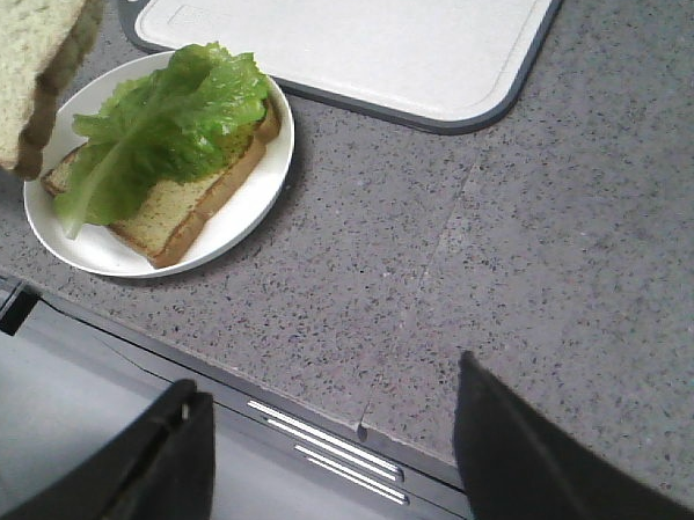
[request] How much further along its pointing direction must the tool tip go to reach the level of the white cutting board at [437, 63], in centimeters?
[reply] 32.3 centimeters
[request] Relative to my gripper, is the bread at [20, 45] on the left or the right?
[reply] left
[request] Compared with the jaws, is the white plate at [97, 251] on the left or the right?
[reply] left
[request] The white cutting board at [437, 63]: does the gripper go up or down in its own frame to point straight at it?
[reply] up
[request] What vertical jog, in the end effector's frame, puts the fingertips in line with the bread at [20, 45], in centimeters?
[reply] 7.1 centimeters up
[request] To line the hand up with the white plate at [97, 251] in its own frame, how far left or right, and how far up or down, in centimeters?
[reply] 14.7 centimeters to the left, 5.3 centimeters down
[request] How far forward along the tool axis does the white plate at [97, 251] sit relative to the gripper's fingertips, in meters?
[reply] 0.247 meters
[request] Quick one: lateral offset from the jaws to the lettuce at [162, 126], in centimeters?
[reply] 10.1 centimeters to the left
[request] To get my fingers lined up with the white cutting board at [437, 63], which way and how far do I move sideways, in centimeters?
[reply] 7.6 centimeters to the right
